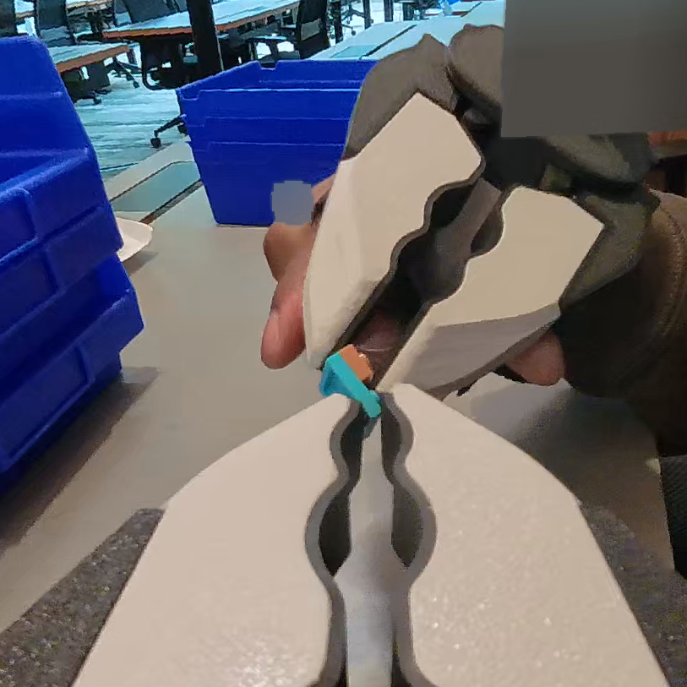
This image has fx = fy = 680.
Operator: How far from the camera would you say the spot at pixel (x=12, y=73) is, in cm? Answer in a sentence.
Robot: Its depth is about 37.2 cm.
Operator: Is the spot at pixel (x=660, y=378) nearer the camera than the spot at pixel (x=602, y=267), or is it the reverse? Answer in a sentence.
Robot: The spot at pixel (x=602, y=267) is closest.
Operator: The spot at pixel (x=100, y=521) vs the spot at pixel (x=376, y=89): is the first one nearer the camera?
Robot: no
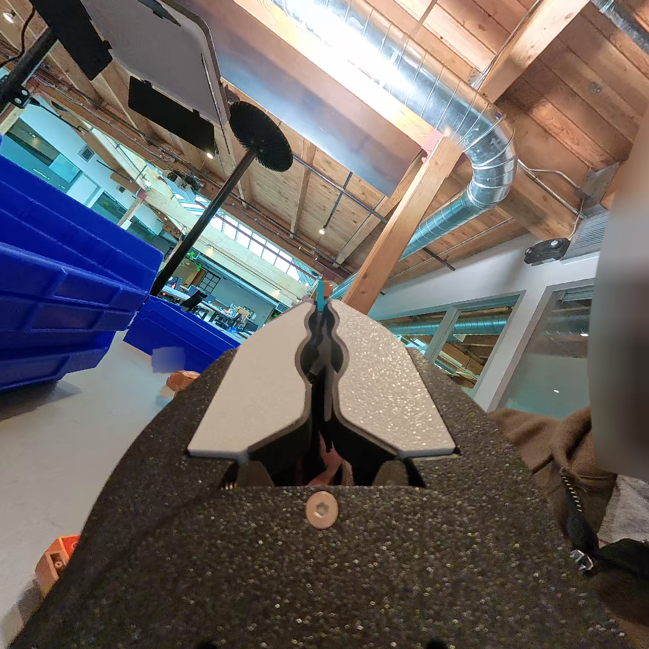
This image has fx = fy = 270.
Operator: How far from the camera would you say the spot at pixel (x=264, y=504) is, in cm? Answer in a sentence.
Robot: Its depth is about 5.0 cm.
Operator: Is the spot at pixel (x=469, y=209) nearer the camera than the spot at pixel (x=133, y=355), or is it the reverse? Answer in a sentence.
Robot: The spot at pixel (x=133, y=355) is closest.
Operator: The spot at pixel (x=211, y=122) vs the spot at pixel (x=5, y=56): is the first one nearer the camera?
Robot: yes
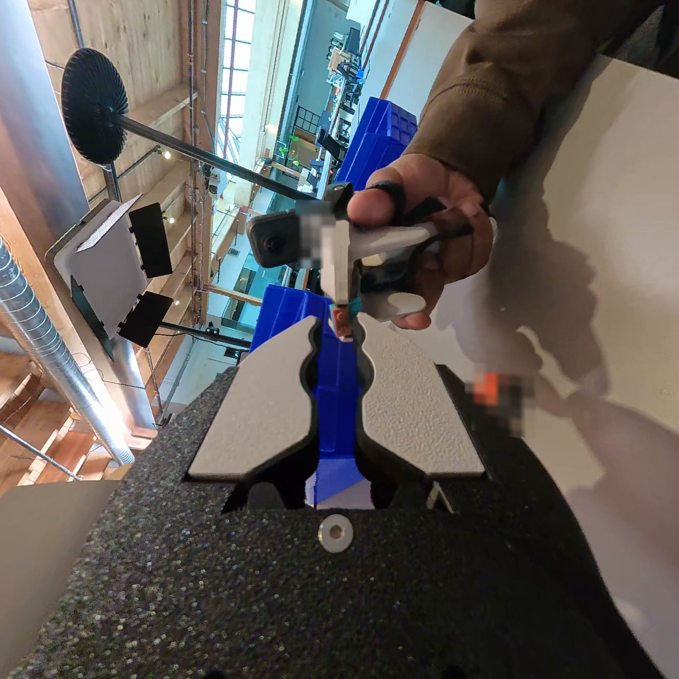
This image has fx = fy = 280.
Operator: How far from the camera would you say the spot at pixel (x=659, y=216) is, in cm? Answer in a sentence.
Robot: Its depth is about 14.4 cm.
Operator: Is the spot at pixel (x=353, y=9) nearer the camera than the spot at pixel (x=655, y=513), or is it the reverse? Answer in a sentence.
Robot: The spot at pixel (x=655, y=513) is closest.
Operator: The spot at pixel (x=216, y=490) vs the spot at pixel (x=170, y=101): is the first one nearer the camera?
Robot: yes
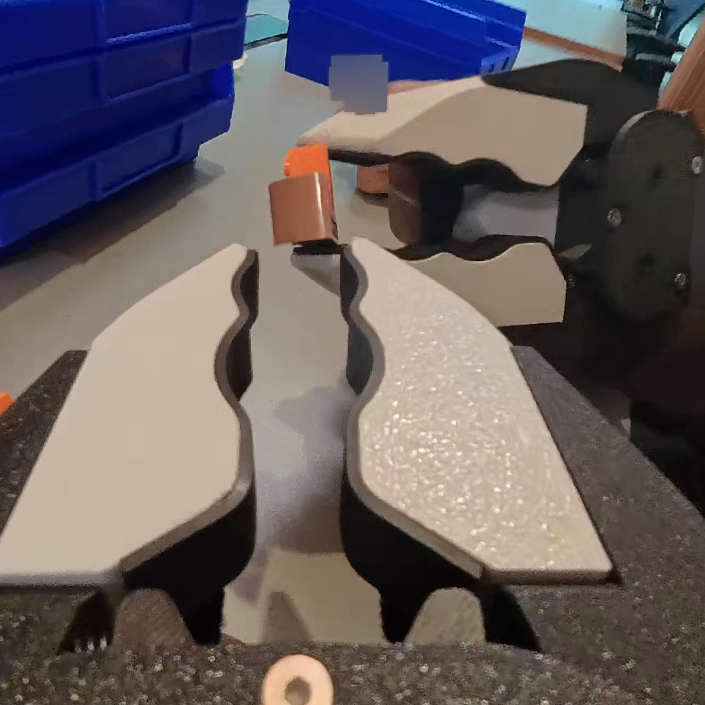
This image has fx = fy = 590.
Operator: How far from the camera would you say the spot at pixel (x=361, y=168) is, in cm? Answer in a sentence.
Robot: Its depth is about 41.5 cm.
Operator: Is the spot at pixel (x=686, y=98) nearer the camera than the spot at pixel (x=409, y=537), or is it the reverse? Answer in a sentence.
Robot: The spot at pixel (x=409, y=537) is closest.
Operator: The spot at pixel (x=403, y=437) vs the spot at pixel (x=292, y=627): is the first one nearer the camera?
Robot: yes
